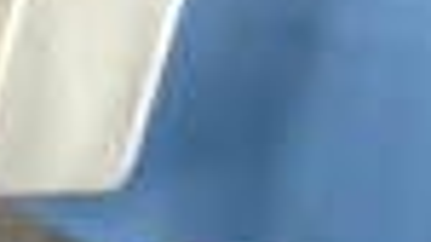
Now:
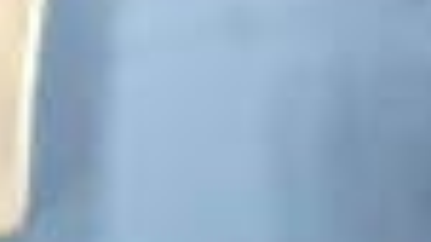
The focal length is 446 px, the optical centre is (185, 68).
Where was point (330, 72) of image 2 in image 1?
out of view
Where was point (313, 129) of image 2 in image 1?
out of view
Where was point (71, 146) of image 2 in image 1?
[227, 121]
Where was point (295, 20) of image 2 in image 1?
out of view
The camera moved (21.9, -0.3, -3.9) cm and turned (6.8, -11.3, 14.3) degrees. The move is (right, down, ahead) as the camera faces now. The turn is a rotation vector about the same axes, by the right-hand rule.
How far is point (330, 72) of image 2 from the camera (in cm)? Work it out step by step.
In image 1: out of view, so can't triangulate
Depth ≈ 23.1 cm
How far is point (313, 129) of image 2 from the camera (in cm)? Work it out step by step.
In image 1: out of view, so can't triangulate
Depth ≈ 23.4 cm
